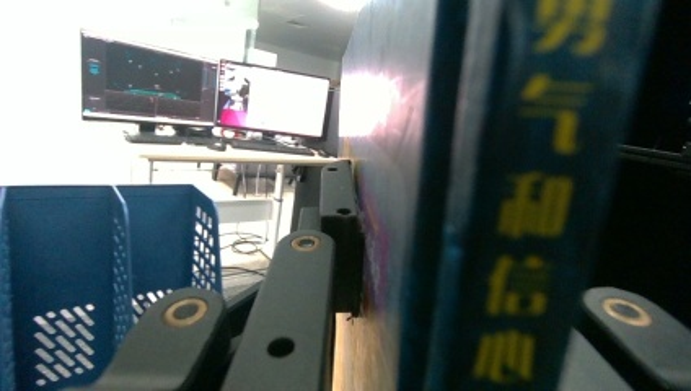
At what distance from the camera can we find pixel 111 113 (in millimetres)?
1507

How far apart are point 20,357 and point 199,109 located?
1.671 metres

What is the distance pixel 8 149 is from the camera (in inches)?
62.62

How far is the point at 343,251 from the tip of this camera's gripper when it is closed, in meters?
0.023

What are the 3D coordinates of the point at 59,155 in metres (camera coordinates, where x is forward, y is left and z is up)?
(1.726, 1.407, 0.198)

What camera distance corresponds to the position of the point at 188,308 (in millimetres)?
63

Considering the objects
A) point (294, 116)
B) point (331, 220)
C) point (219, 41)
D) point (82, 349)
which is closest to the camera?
point (331, 220)

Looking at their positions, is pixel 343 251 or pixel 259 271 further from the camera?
pixel 259 271

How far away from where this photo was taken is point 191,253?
42.5 centimetres

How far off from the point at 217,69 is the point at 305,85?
481 mm

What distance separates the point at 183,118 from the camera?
1.783 metres

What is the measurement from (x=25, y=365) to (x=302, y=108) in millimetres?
1846

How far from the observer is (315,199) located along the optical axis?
220.5 cm

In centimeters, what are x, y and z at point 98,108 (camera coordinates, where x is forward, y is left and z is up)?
(146.1, 102.7, 36.4)

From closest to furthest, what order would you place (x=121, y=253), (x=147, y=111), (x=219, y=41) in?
1. (x=121, y=253)
2. (x=147, y=111)
3. (x=219, y=41)

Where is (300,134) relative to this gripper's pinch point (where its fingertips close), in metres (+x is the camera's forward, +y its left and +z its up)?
(2.004, 0.276, 0.369)

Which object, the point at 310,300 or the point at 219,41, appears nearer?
the point at 310,300

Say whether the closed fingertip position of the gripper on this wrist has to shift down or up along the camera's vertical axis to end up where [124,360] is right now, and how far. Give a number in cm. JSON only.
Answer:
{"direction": "down", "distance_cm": 2.3}

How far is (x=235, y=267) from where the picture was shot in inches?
81.20

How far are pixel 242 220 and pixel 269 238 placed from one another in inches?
11.30

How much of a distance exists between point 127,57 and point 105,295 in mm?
1473

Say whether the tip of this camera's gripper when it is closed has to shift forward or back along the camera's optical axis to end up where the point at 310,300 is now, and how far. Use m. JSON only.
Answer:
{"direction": "back", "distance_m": 0.047}

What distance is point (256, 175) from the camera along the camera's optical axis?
117.14 inches

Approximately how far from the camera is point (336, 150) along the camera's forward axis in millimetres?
2038

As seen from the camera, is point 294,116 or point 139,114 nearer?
point 139,114

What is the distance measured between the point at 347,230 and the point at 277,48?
364.2 cm

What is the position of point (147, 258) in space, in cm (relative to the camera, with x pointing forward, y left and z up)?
(40.8, 22.9, -7.2)
